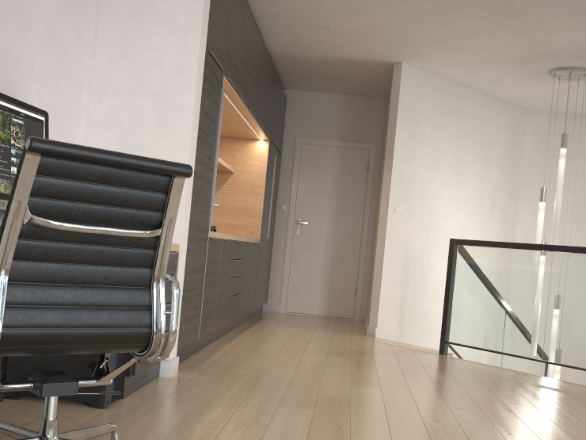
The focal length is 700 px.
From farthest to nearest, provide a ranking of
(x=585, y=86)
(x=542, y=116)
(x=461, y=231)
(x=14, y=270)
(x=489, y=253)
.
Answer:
(x=542, y=116), (x=461, y=231), (x=585, y=86), (x=489, y=253), (x=14, y=270)

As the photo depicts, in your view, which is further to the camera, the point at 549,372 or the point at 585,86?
the point at 585,86

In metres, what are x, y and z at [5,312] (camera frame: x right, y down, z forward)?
(-0.74, 0.24, 1.82)

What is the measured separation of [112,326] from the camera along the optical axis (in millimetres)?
2008

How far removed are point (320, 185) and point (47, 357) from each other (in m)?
5.67

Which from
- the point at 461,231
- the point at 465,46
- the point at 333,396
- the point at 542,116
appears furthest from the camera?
the point at 542,116

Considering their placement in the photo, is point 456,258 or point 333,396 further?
point 456,258

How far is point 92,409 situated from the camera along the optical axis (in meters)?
3.07

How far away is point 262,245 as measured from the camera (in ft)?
24.7

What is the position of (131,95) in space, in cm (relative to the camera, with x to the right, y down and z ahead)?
(-91, -70, 403)

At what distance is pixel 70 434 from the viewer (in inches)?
84.0

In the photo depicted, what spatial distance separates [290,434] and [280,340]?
299 cm

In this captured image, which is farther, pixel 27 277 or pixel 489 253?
pixel 489 253

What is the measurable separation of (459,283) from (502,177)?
2612 mm

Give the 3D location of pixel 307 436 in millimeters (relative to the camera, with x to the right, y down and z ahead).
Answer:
(62, 913, 2928)

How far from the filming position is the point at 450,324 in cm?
596

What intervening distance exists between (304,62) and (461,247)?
264 cm

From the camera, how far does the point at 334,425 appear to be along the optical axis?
124 inches

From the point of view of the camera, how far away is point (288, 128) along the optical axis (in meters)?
8.59

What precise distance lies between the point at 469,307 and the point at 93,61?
3.53 m

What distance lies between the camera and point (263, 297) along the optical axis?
8.03 metres

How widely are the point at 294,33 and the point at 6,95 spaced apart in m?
3.86

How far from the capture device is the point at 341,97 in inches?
337
